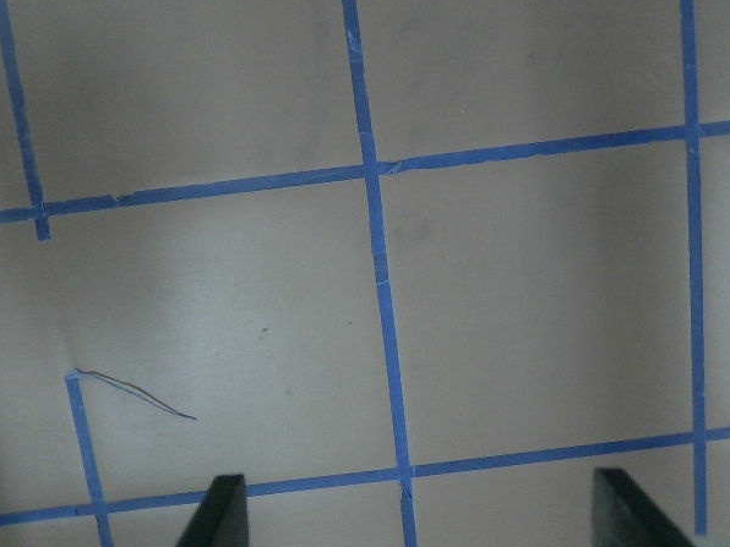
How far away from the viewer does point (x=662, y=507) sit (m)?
Maybe 0.463 meters.

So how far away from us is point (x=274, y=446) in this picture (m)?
Estimated at 0.453 meters.

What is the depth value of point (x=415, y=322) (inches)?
About 17.3 inches from the camera.

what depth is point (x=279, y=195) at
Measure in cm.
It's 42.3 centimeters away.

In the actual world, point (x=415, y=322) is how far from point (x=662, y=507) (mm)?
Just about 259 millimeters.

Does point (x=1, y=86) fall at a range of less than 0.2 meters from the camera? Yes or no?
no

